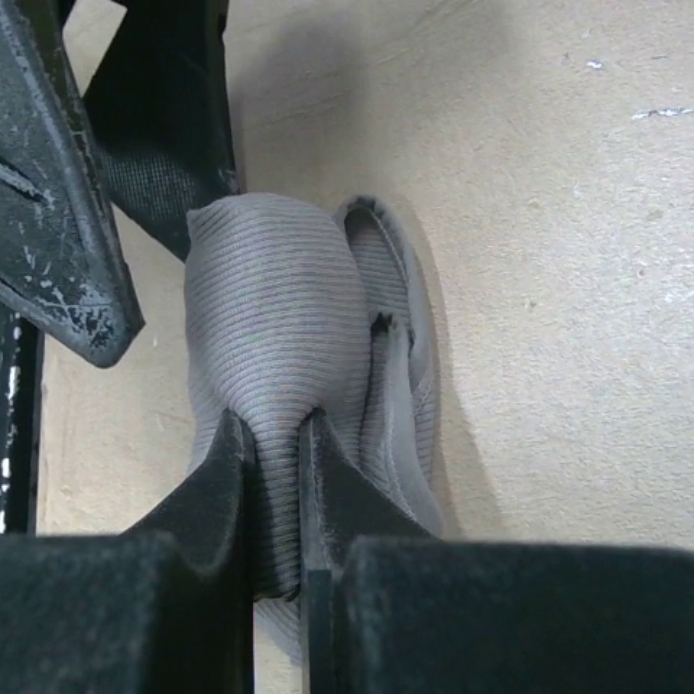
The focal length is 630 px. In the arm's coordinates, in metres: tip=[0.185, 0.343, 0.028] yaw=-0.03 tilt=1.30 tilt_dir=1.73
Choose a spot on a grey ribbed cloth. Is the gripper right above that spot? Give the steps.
Grey ribbed cloth: at (308, 304)
Going straight down, the gripper lands at: (281, 421)
Gap right in the image ≈ 0.015 m
Gap up in the image ≈ 0.022 m
Image right, in the arm's axes = (cos(yaw), sin(yaw)) = (cos(-0.03), sin(-0.03)) = (1.000, -0.030)
Image up, in the arm's axes = (-sin(yaw), cos(yaw)) = (0.030, 1.000)
Move = gap right * image right + gap up * image up = 0.015 * (1.000, -0.030) + 0.022 * (0.030, 1.000) = (0.016, 0.022) m
Target = tip + move = (0.185, 0.343) + (0.016, 0.022) = (0.201, 0.365) m
Distance to move = sqrt(0.016^2 + 0.022^2) = 0.027 m
Lined up (within 0.02 m)? 0.027 >= 0.02, so no
